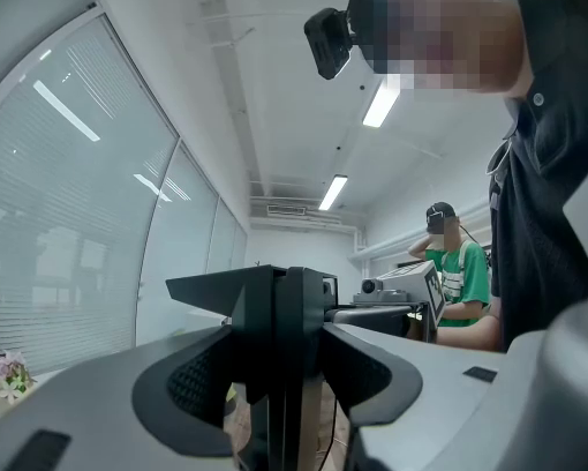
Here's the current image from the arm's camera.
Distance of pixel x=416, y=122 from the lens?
182.5 centimeters from the camera.
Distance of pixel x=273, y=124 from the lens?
230.3 centimeters from the camera.
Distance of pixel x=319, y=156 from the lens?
289.5 centimeters from the camera.
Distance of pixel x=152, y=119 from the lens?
85.1 centimeters from the camera.
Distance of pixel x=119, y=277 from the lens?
70.9 centimeters from the camera.
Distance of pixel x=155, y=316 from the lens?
97.9 centimeters from the camera.
